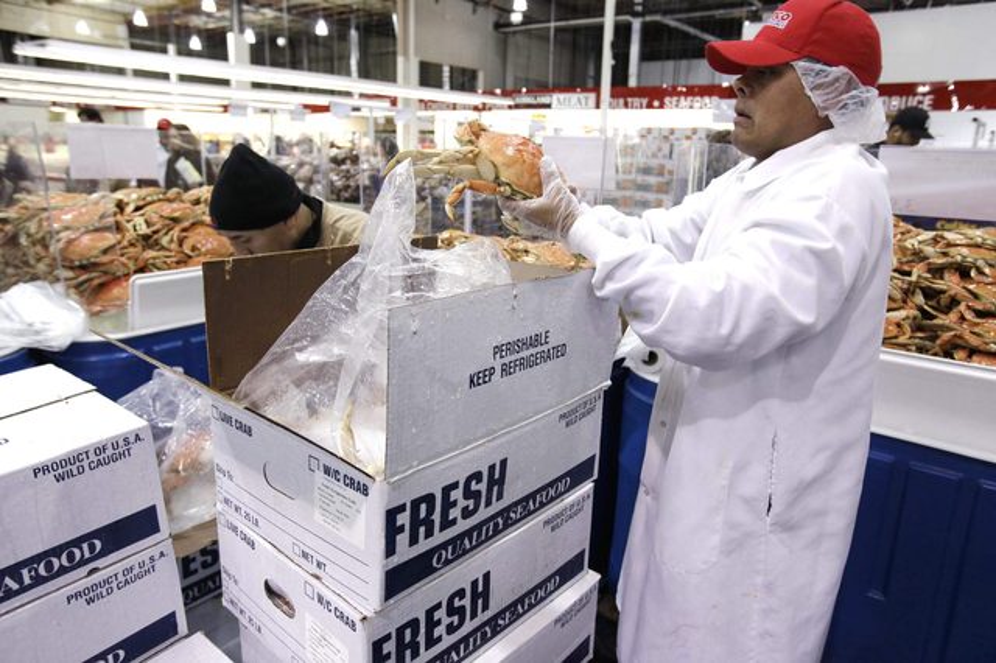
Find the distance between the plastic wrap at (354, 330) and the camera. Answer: 105.4 cm
